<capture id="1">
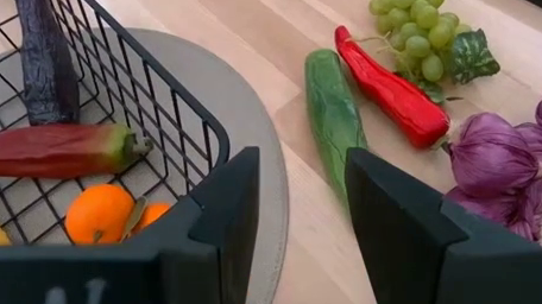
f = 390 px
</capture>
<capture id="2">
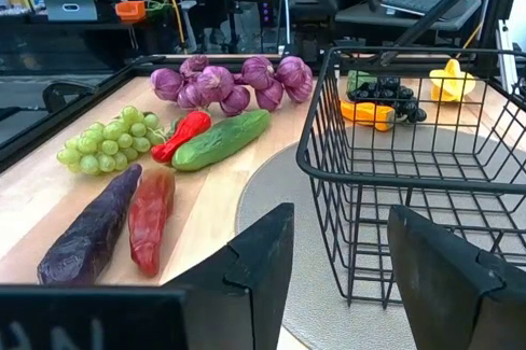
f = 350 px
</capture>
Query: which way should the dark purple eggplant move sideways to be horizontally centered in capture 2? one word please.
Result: right
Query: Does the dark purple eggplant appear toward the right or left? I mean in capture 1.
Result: left
